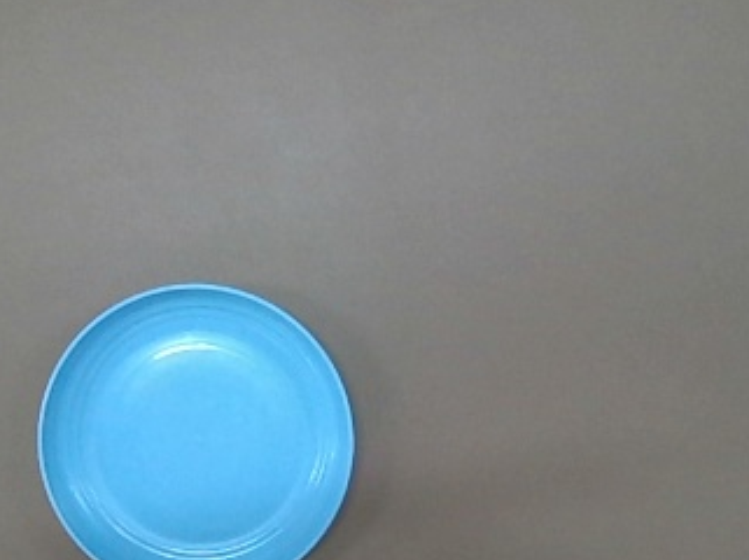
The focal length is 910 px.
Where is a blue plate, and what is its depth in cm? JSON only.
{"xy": [197, 437], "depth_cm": 58.3}
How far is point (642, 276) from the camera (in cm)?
58.1
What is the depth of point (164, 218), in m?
0.586
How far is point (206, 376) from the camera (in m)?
0.582
